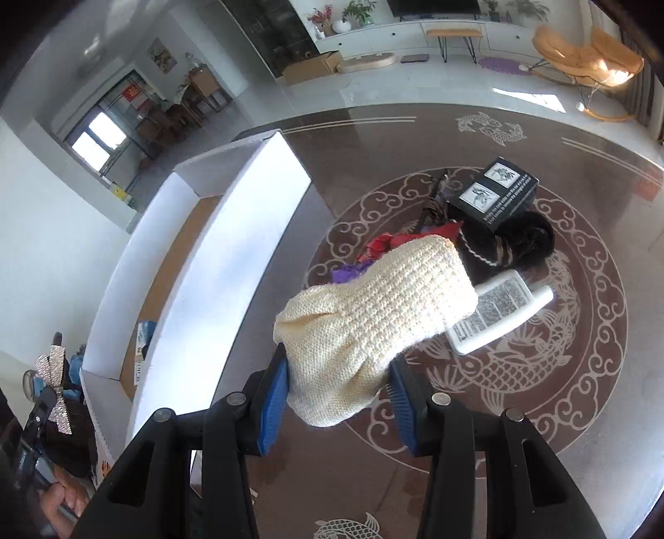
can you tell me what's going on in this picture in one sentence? a black two-jaw gripper is at a cream knitted item on a shiny brown patterned surface, with a few small items behind it, an open white box on the left and a bright living room in the background.
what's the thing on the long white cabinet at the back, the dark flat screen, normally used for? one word watching
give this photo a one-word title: tidying
the depth at the black printed box seen at (496, 196), in cm? No need to be exact. 20
